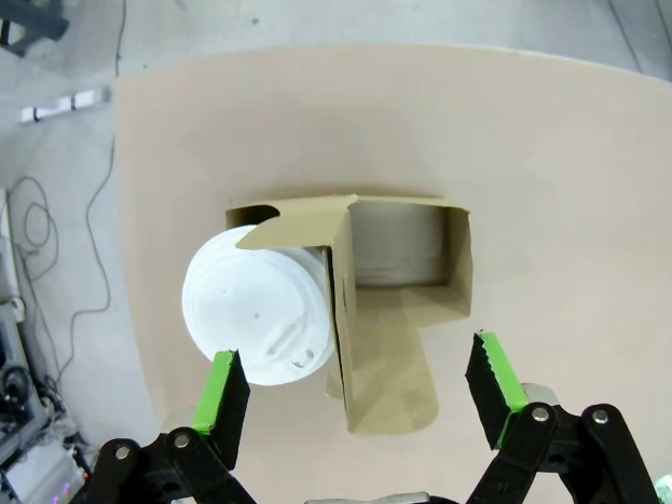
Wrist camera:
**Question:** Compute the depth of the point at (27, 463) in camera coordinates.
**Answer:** Depth: 1.179 metres.

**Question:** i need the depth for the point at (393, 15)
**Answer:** Roughly 1.122 metres from the viewpoint.

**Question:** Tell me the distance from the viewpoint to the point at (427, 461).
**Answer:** Its depth is about 0.406 metres.

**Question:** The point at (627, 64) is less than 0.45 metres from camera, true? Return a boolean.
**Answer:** False

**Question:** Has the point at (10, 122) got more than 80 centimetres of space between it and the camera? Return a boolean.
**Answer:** True

